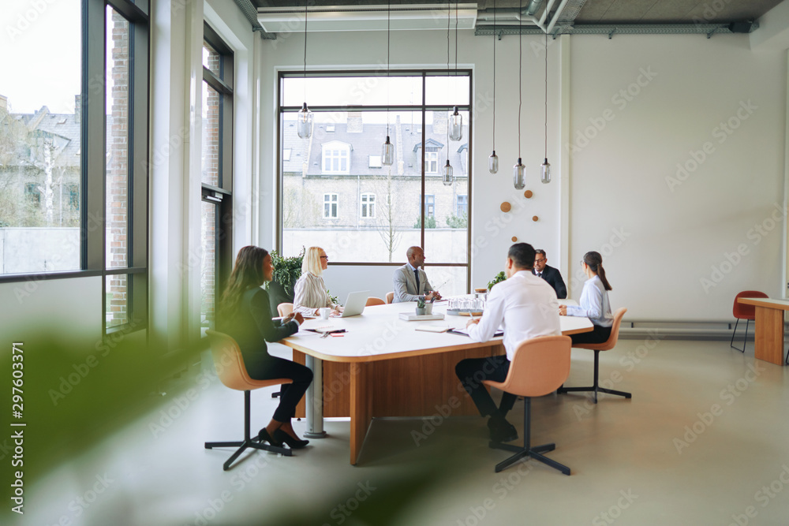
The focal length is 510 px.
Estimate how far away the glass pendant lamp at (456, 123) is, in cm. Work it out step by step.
Edge pixels: (455, 105), (455, 141)
Actual span ≈ 29.5 cm
Span in the image = 141 − 105 = 36 px
Distance = focal length × actual span / span in the image = 510 × 29.5 / 36 = 417.9 cm
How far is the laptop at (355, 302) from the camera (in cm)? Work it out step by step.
Edge pixels: (341, 316), (368, 291)
Actual span ≈ 31.7 cm
Span in the image = √((368 − 341)² + (316 − 291)²) = 37 px
Distance = focal length × actual span / span in the image = 510 × 31.7 / 37 = 436.9 cm
